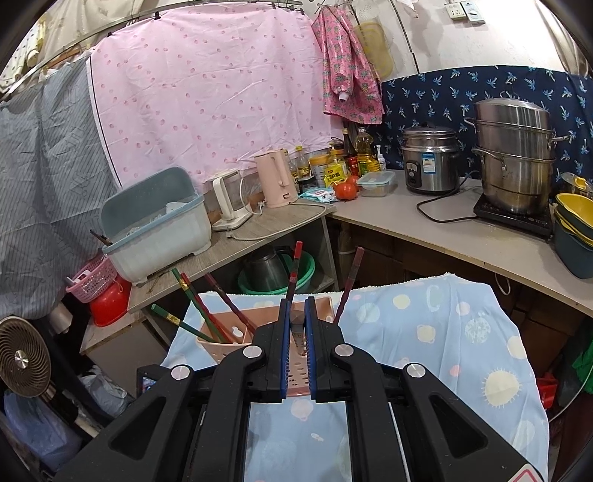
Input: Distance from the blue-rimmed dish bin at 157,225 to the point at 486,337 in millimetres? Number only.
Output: 877
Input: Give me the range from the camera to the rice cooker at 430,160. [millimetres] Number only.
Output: 724
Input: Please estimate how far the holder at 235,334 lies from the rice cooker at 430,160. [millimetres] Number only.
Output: 839
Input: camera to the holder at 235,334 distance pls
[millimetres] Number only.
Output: 343
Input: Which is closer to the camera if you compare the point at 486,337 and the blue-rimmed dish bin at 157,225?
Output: point at 486,337
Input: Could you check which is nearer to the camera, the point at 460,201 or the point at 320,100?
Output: point at 460,201
